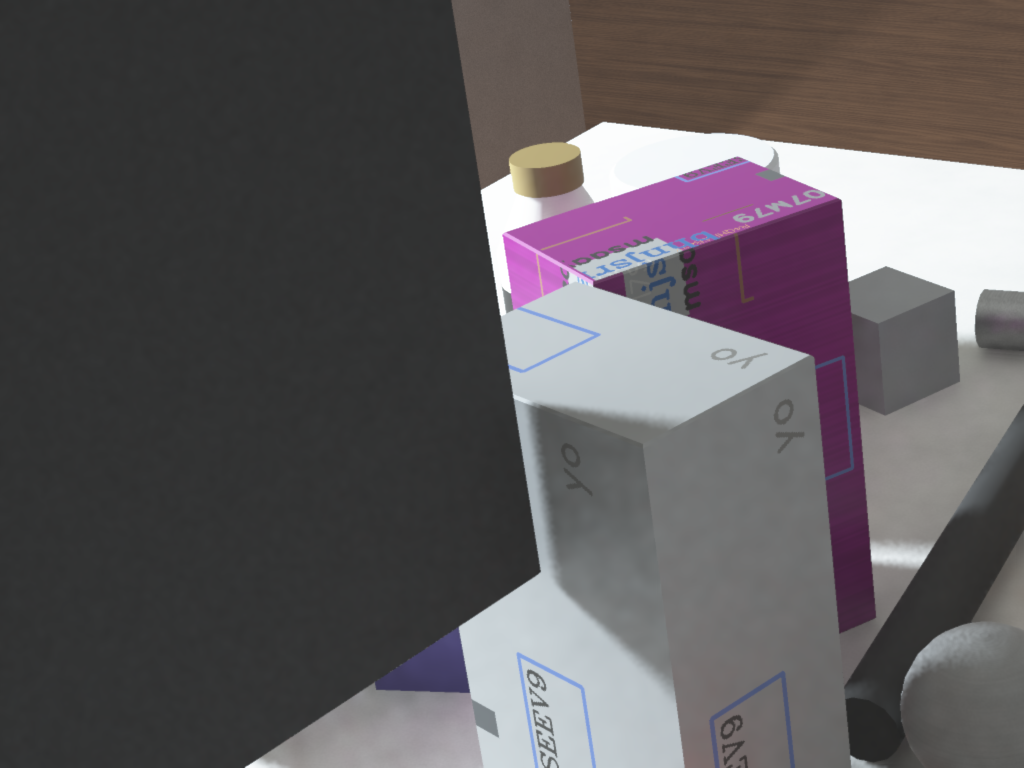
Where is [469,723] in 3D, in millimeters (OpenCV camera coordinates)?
(-15, 119, 762)

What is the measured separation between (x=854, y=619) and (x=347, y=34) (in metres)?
0.34

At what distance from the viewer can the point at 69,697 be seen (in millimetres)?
511

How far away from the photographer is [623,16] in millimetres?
4007

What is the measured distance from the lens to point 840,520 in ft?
2.50

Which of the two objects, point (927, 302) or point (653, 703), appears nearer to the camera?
point (653, 703)

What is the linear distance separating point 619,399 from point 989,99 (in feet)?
9.30

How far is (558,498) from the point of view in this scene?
608 millimetres

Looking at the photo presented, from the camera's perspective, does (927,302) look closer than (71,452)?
No

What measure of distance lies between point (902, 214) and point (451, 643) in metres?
0.46

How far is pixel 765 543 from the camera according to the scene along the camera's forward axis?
23.98 inches

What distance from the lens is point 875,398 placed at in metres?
0.93

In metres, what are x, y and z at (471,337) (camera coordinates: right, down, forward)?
(-0.011, -0.013, 0.584)

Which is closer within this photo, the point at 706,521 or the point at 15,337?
the point at 15,337

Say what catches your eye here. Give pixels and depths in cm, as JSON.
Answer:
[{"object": "cube", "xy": [902, 338], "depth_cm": 92.1}]

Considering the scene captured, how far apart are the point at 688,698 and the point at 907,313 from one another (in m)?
0.36

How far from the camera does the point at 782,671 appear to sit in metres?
0.63

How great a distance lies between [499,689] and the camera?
0.68 m
